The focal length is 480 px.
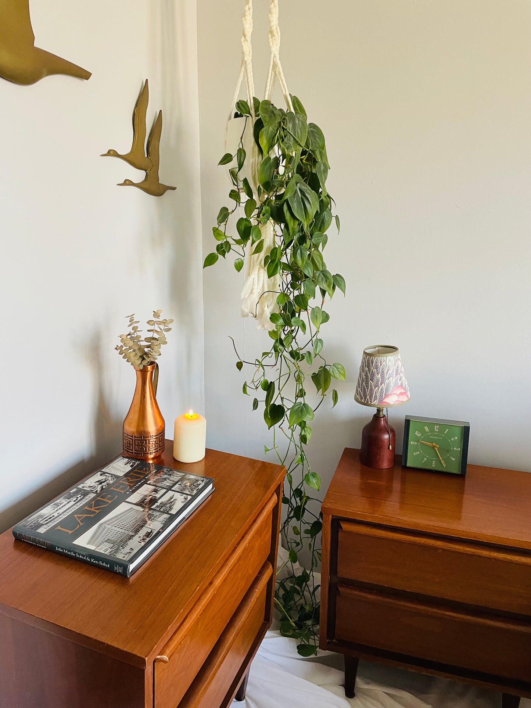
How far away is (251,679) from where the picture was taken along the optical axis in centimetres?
134

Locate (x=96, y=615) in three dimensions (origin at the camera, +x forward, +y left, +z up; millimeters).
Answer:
(700, 247, -382)

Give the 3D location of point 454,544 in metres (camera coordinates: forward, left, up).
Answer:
(1.12, -0.44, -0.45)

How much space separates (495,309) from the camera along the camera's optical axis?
4.47 ft

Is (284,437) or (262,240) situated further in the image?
(284,437)

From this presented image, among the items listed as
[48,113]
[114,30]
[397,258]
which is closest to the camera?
[48,113]

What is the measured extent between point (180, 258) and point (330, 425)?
0.72 meters

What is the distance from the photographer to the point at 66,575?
776mm

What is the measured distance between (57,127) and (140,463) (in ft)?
2.43

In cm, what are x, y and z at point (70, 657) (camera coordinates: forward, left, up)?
(72, 29, -46)

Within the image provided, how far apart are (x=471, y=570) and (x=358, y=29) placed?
1450 millimetres

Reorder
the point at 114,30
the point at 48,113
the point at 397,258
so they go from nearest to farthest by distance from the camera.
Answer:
1. the point at 48,113
2. the point at 114,30
3. the point at 397,258

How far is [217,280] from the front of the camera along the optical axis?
161 centimetres

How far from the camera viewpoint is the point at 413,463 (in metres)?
1.40

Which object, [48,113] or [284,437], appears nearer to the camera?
[48,113]

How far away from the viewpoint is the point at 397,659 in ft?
4.08

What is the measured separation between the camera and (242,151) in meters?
1.17

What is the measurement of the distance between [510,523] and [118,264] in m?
1.14

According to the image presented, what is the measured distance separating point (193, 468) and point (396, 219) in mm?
907

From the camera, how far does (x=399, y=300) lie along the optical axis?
1445 mm

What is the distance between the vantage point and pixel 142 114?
1.21 metres

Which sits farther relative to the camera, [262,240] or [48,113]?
[262,240]

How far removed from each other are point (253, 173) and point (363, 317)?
574mm
